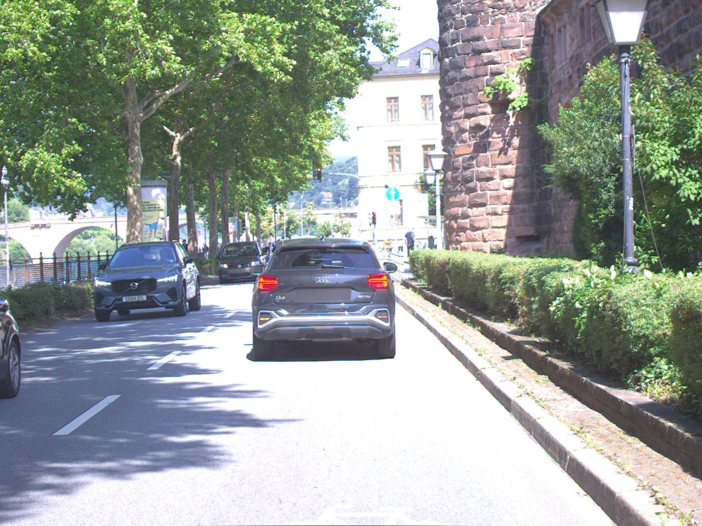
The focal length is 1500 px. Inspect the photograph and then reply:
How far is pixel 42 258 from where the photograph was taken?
165 ft

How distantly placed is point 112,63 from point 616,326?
4825 cm

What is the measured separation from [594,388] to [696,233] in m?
13.6

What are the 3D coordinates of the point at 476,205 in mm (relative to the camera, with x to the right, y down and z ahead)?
(4375, -1977, 52480)

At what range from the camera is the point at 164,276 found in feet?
104

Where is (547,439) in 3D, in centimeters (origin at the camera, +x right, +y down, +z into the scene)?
(145, 129, 1112)

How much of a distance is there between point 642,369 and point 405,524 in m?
4.03

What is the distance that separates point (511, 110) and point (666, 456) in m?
43.1

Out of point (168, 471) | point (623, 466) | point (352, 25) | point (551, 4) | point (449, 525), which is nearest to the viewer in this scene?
point (449, 525)

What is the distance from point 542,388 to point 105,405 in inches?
157

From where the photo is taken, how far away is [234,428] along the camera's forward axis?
39.6ft

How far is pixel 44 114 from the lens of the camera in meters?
49.4

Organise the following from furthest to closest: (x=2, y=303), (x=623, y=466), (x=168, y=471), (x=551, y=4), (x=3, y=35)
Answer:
(x=551, y=4) > (x=3, y=35) > (x=2, y=303) > (x=168, y=471) > (x=623, y=466)

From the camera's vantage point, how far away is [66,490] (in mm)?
9123

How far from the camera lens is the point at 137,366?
60.0 ft

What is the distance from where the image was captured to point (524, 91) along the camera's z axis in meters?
50.3

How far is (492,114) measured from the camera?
2030 inches

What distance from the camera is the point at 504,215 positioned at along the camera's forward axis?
2024 inches

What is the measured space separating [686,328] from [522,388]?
443 cm

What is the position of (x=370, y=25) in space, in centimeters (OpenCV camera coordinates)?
(75, -877, 5588)

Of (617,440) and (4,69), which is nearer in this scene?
(617,440)

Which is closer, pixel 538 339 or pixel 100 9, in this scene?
pixel 538 339

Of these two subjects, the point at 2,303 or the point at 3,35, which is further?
the point at 3,35
